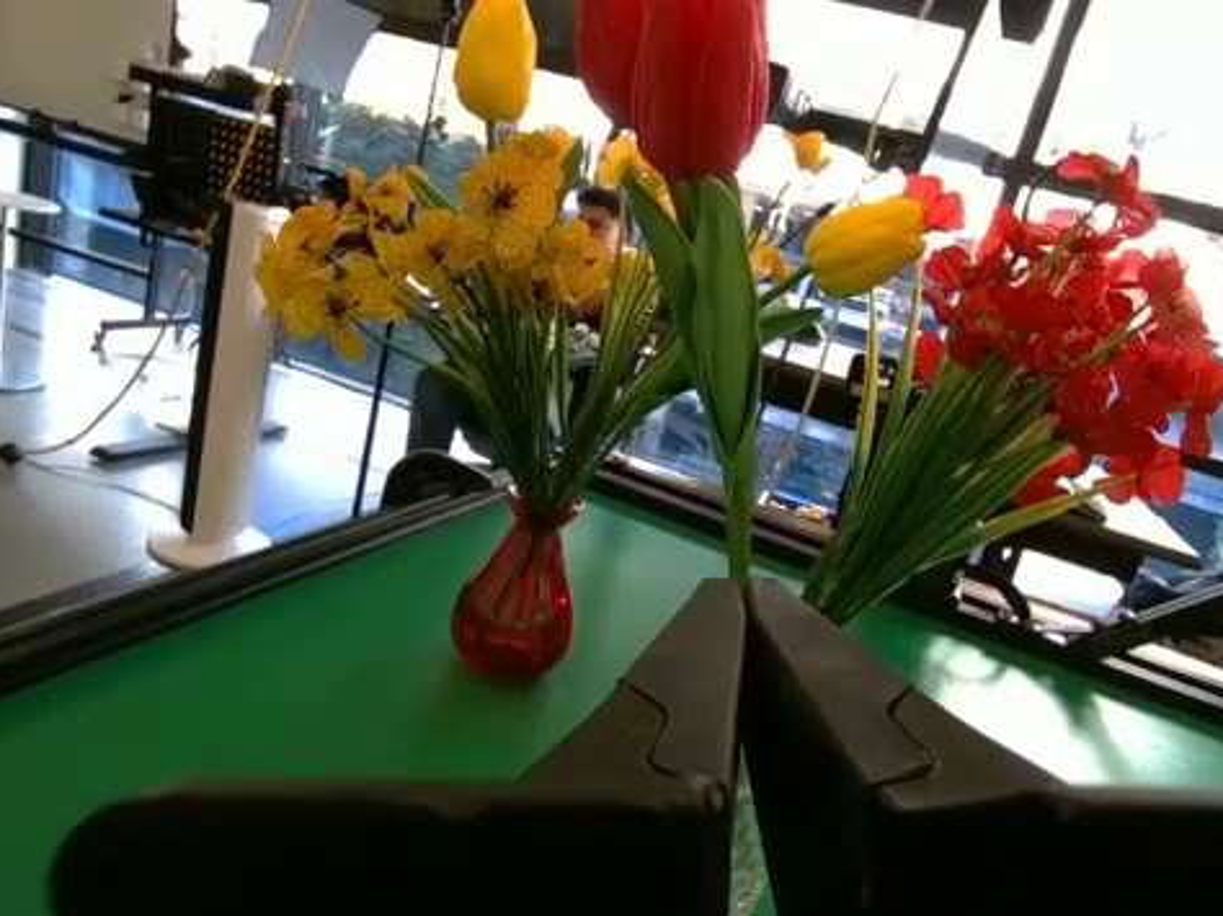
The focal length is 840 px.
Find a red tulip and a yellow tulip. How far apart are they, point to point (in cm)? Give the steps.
Red tulip: at (703, 47), depth ≈ 17.6 cm
Yellow tulip: at (496, 52), depth ≈ 33.6 cm
Gap across the image ≈ 11.0 cm
Depth gap = 33.6 - 17.6 = 16.0 cm
Distance = √(gap across the image² + depth gap²) = √(11.0² + 16.0²) = 19.4 cm
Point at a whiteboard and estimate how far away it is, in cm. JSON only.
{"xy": [45, 52], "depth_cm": 306.8}
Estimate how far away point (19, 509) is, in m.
2.207
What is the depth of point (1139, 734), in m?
0.616
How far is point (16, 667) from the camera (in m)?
0.345
